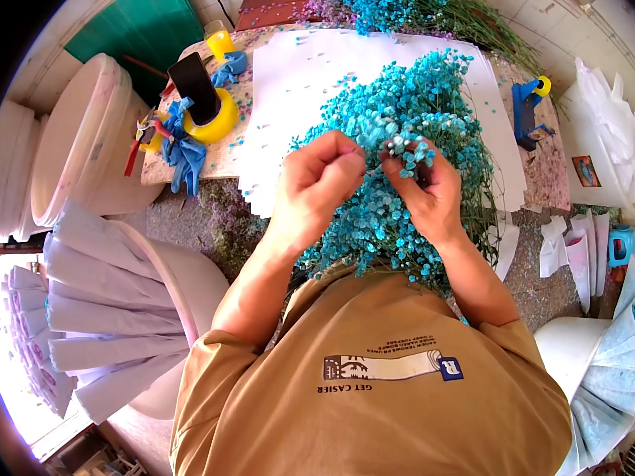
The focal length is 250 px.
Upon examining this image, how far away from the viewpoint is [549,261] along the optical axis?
0.966 meters

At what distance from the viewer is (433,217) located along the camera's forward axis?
234 millimetres

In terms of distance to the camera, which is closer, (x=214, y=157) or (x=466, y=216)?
(x=466, y=216)

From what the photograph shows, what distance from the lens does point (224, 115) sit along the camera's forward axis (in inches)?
17.87

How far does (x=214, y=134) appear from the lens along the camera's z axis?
471mm

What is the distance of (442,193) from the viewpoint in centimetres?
22.5

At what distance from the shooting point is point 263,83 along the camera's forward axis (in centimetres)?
47.2

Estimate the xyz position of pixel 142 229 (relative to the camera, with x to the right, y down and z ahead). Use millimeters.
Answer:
(-1087, -61, 1223)

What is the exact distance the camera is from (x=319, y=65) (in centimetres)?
46.6

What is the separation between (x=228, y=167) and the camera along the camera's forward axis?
0.493 meters

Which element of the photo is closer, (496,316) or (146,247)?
(496,316)

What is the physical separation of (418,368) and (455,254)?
0.479ft

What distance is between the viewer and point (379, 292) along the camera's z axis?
319mm

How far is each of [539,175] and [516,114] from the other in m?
0.180

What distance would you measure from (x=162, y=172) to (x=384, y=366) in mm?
629

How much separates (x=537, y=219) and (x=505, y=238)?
1.243ft

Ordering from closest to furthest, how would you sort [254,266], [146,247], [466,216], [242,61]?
[254,266] < [466,216] < [242,61] < [146,247]

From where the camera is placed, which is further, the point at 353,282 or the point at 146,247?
the point at 146,247

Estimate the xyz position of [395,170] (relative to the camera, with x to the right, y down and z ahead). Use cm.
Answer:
(8.0, -7.2, 23.9)

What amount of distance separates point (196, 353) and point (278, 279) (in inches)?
6.83

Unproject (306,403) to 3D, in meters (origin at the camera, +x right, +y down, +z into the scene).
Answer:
(-0.014, 0.142, 0.175)

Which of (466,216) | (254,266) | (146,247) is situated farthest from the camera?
(146,247)

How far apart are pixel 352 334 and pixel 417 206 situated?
0.154m
